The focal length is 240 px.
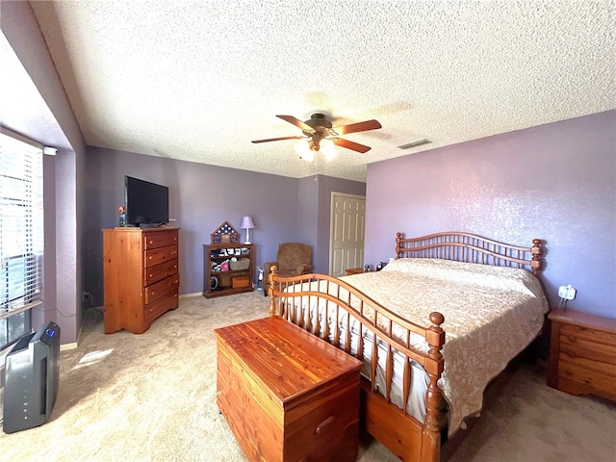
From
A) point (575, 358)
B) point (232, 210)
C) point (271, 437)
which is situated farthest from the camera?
point (232, 210)

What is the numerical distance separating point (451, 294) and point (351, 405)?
1.45 m

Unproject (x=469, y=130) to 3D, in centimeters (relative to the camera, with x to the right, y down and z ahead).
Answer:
(181, -113, 274)

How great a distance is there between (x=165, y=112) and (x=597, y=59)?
3.29 meters

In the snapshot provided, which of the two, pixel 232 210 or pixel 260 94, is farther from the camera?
pixel 232 210

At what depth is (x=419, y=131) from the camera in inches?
110

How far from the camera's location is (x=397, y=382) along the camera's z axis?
54.0 inches

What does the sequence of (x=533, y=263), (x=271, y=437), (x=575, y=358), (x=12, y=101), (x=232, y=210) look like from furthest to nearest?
(x=232, y=210)
(x=533, y=263)
(x=575, y=358)
(x=12, y=101)
(x=271, y=437)

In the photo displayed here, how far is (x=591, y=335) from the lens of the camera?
1961 mm

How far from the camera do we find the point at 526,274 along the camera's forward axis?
2.43 metres

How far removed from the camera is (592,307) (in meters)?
2.30

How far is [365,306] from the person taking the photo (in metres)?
1.87

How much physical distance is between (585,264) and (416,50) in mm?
2591

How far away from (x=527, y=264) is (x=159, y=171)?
5.17 meters

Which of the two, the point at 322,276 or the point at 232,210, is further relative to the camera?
the point at 232,210

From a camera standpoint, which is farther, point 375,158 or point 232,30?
point 375,158

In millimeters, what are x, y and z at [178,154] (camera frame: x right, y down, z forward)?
(-2036, -1204, 3838)

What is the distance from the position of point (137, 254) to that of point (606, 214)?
4.87 m

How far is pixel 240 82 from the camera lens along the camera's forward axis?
1.84 m

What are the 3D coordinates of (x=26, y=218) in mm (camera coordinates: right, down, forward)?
(-2582, -119, 2238)

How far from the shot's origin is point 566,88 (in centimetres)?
185

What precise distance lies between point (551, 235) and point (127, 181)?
188 inches

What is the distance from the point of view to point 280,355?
4.82ft
